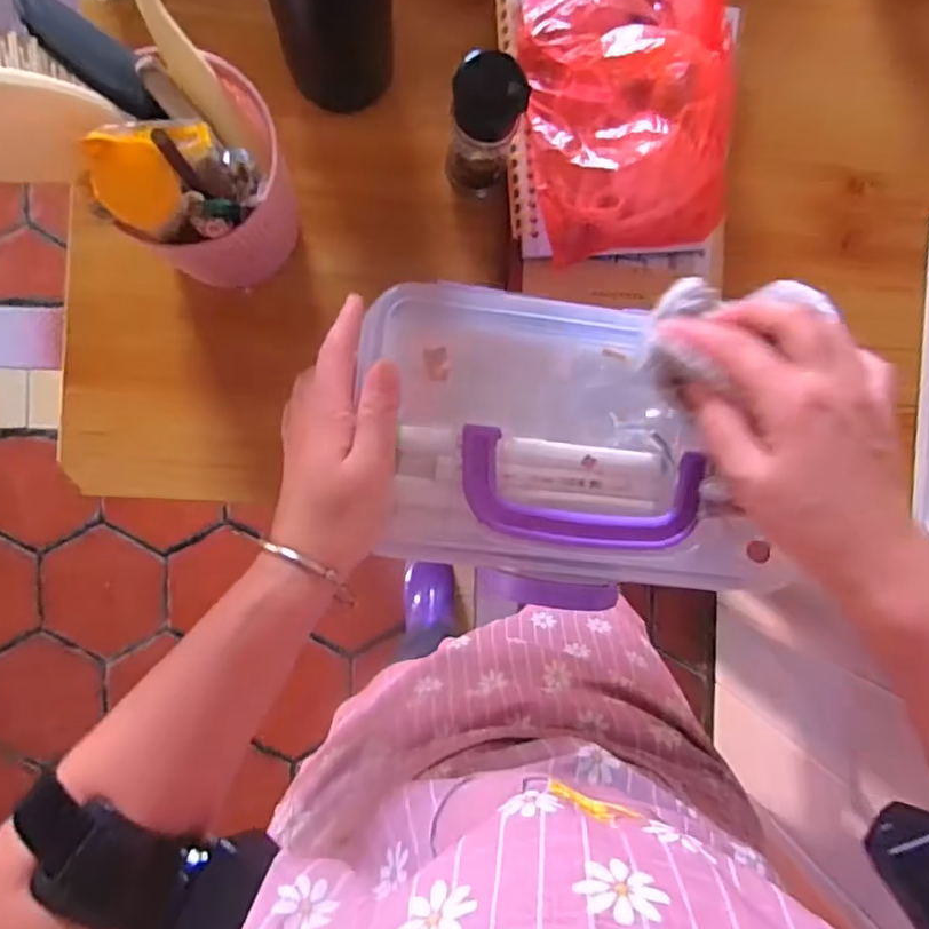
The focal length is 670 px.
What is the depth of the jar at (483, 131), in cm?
40.0
